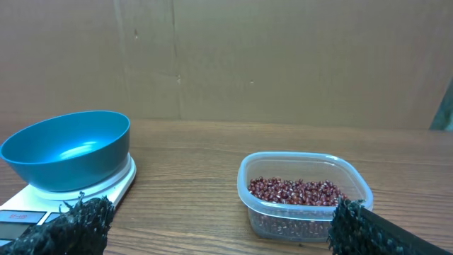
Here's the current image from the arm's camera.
### Which one is less far from the gripper tips: the bowl at pixel (71, 163) or the scale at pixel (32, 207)?
(A) the bowl
(B) the scale
(A)

